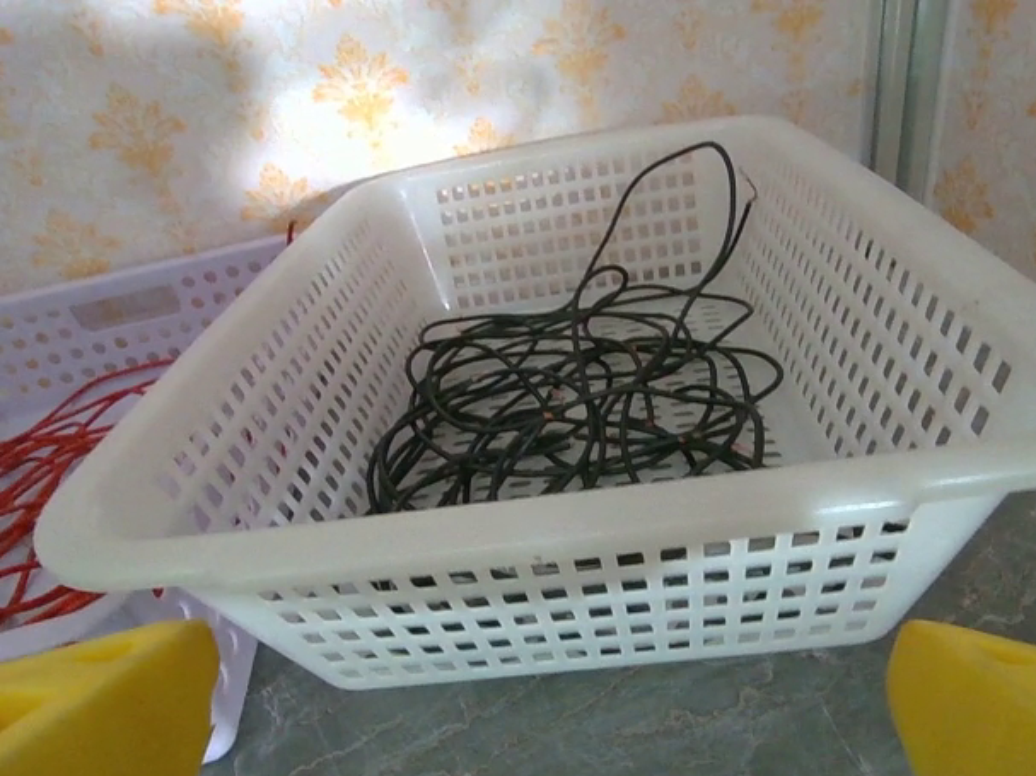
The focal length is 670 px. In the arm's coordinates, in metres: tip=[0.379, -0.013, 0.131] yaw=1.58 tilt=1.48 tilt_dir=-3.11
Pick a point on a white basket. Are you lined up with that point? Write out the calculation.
White basket: pixel (915, 345)
Going straight down, the gripper lands: below the picture
Error right in the picture: about 0.113 m
Error up in the picture: about 0.136 m
Picture right, in the arm's axes = (cos(yaw), sin(yaw)) = (cos(1.58), sin(1.58)) = (-0.009, 1.000)
Picture up, in the arm's axes = (-sin(yaw), cos(yaw)) = (-1.000, -0.009)
Move = error right * picture right + error up * picture up = 0.113 * (-0.009, 1.000) + 0.136 * (-1.000, -0.009) = (-0.137, 0.112) m
Goal = tip + move = (0.379, -0.013) + (-0.137, 0.112) = (0.242, 0.099) m
Length of the move = sqrt((-0.137)^2 + 0.112^2) = 0.177 m
Lined up (within 0.02 m)? 0.177 >= 0.02, so no
